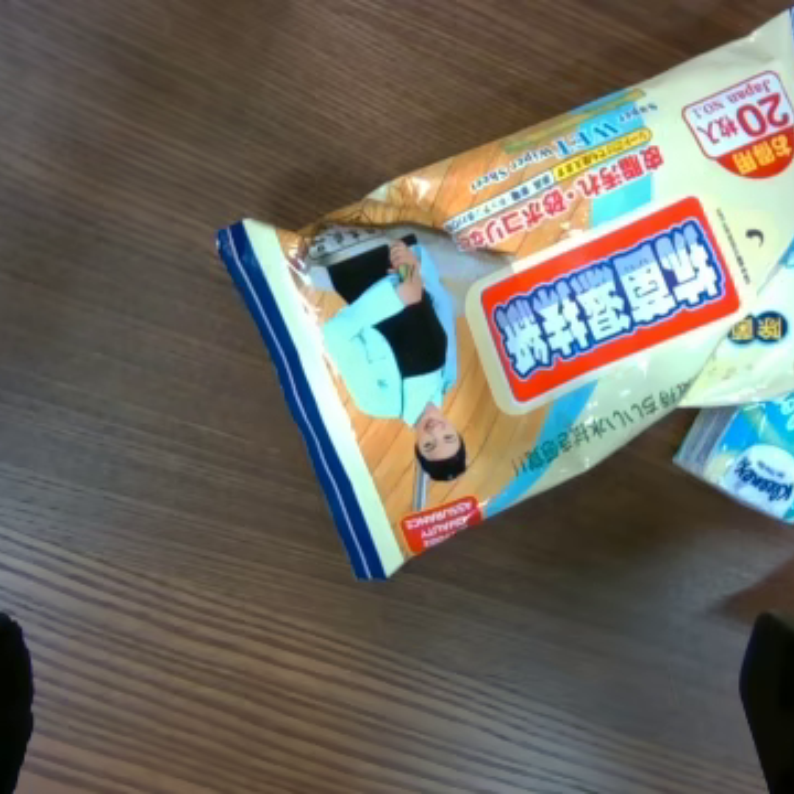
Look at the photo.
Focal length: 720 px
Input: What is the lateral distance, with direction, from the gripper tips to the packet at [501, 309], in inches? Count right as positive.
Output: 1.6
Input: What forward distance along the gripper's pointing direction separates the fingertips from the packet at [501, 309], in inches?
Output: 6.4
